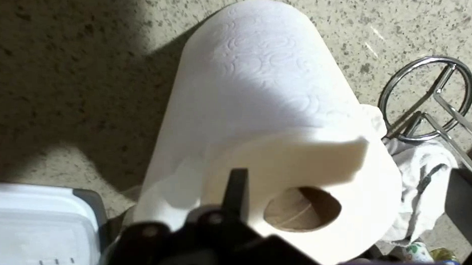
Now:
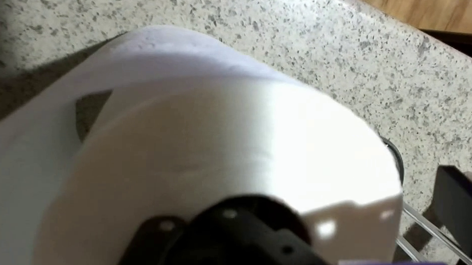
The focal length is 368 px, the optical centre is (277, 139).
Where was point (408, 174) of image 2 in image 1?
out of view
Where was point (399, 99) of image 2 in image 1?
[467, 18]
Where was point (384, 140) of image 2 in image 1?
[452, 60]
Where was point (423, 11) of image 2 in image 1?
out of view
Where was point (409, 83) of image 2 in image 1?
out of view
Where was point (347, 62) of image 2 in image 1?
out of view
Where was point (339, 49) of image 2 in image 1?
out of view
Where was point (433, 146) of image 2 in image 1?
out of view
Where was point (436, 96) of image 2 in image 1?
out of view
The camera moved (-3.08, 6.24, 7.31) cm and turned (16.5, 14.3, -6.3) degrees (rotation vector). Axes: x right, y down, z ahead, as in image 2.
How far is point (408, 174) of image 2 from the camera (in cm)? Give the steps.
In image 1: out of view, so can't triangulate
Depth ≈ 50.0 cm
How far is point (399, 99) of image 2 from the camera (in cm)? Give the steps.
In image 1: (467, 18)
Lens distortion: small
Without the rotation = (467, 18) rotated by (-16.5, -14.3, 6.3) degrees = (361, 148)
Shift in y = 148 − 99 = 49 px
Pixels from centre = 148 − 139 = 9 px
Depth = (focal length × move down − pixels from centre × move ahead) ÷ shift = (368 × 6.24 − 9 × 7.31) ÷ 49 = (2296.32 − 65.79) ÷ 49 = 2230.53 ÷ 49 = 45.5 cm
